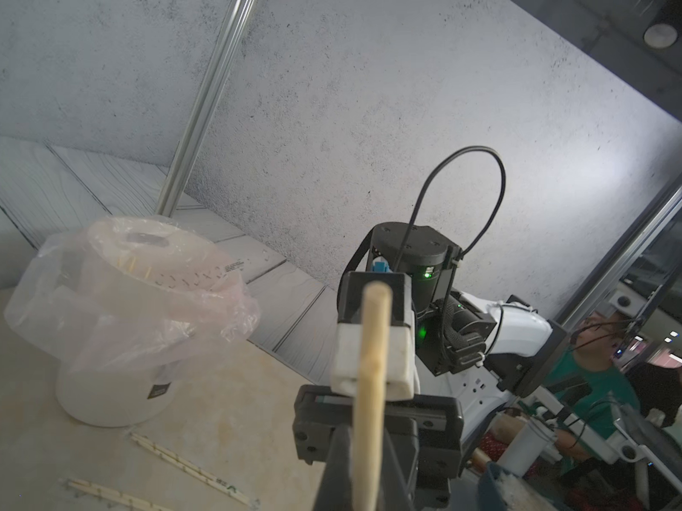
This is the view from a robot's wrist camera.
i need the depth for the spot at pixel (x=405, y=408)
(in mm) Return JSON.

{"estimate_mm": 162}

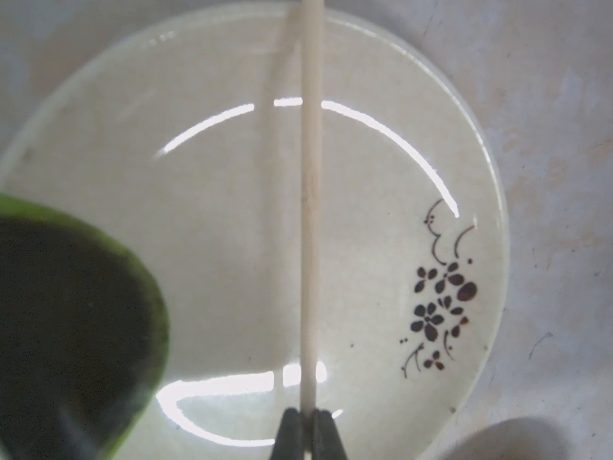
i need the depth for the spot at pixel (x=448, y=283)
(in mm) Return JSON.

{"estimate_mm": 121}

